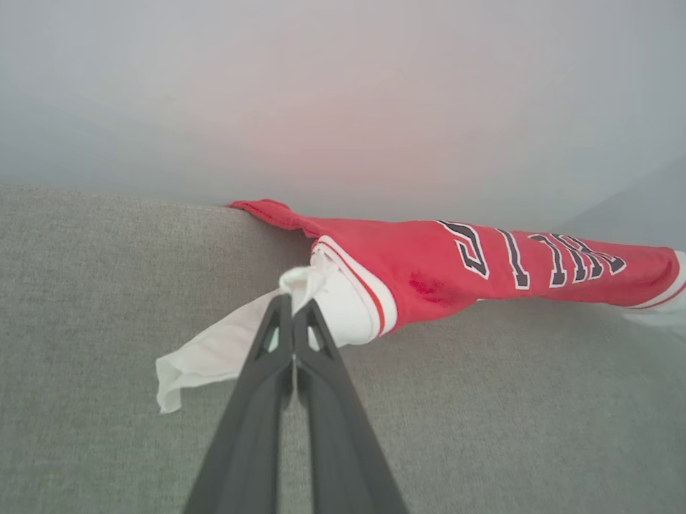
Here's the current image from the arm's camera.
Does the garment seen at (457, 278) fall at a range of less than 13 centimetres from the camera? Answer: no
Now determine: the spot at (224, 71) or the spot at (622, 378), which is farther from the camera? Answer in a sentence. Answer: In this photo, of the spot at (224, 71) and the spot at (622, 378), the more distant one is the spot at (622, 378).
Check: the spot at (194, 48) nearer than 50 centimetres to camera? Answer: yes
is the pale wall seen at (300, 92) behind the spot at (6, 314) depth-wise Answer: yes
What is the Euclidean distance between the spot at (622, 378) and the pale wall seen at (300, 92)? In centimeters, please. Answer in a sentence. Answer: Measured in 3D, the distance from the spot at (622, 378) to the pale wall seen at (300, 92) is 42.8 centimetres.
